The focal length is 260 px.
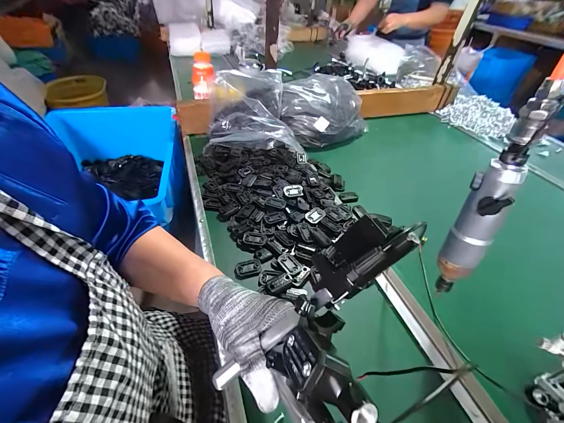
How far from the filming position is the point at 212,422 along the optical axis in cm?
39.7

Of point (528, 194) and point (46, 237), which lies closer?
point (46, 237)

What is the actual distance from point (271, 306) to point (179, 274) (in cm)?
11.5

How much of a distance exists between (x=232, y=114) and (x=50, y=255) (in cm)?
57.1

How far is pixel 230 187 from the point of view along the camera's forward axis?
57.3 centimetres

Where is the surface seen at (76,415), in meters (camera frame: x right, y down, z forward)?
(-0.127, 0.126, 0.161)

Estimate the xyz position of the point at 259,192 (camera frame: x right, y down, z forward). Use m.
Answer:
(-0.048, -0.041, 0.559)

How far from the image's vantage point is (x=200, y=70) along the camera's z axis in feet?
2.253

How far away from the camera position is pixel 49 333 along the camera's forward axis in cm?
16.9

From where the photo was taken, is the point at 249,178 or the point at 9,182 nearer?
the point at 9,182

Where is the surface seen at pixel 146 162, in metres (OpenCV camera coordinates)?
(-0.512, -0.184, 0.981)

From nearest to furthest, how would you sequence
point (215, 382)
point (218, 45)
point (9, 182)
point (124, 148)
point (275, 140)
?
1. point (9, 182)
2. point (215, 382)
3. point (275, 140)
4. point (124, 148)
5. point (218, 45)

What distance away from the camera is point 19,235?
0.169 m

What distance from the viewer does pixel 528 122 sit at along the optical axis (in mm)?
221

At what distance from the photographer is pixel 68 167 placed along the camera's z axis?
0.630ft

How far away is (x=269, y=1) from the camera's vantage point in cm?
65.3

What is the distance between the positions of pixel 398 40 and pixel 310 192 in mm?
1422

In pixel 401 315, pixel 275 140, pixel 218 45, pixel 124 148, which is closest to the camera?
pixel 401 315

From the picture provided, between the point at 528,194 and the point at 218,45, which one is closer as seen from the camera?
the point at 528,194

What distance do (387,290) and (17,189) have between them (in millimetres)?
449

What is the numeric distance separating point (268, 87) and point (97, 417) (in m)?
0.708

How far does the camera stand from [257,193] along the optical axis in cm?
55.7

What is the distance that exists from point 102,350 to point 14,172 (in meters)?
0.134
